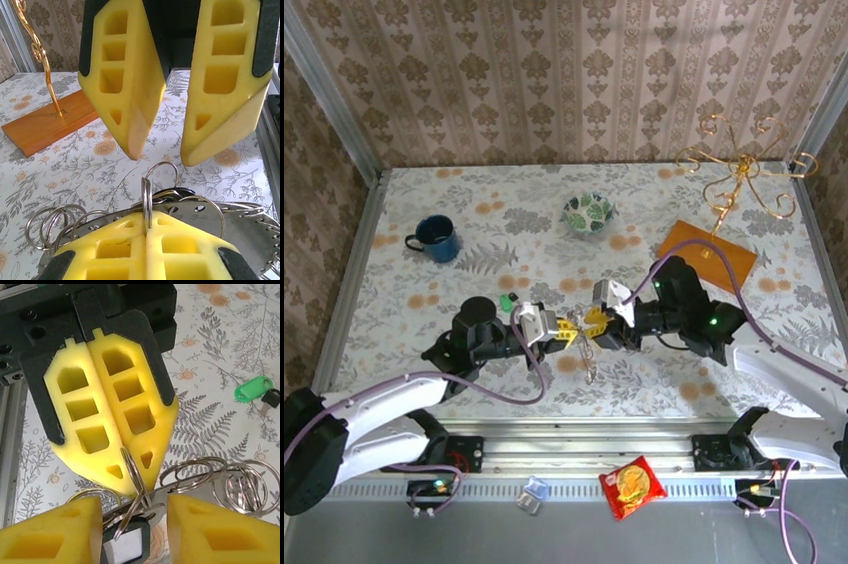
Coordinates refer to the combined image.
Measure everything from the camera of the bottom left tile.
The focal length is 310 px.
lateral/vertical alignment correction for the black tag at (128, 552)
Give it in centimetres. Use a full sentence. Relative to where the gripper currently aims, the black tag at (128, 552) lies 0.2 cm left and 3.3 cm down.
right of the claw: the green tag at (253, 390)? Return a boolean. true
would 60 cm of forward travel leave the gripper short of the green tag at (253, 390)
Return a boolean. false
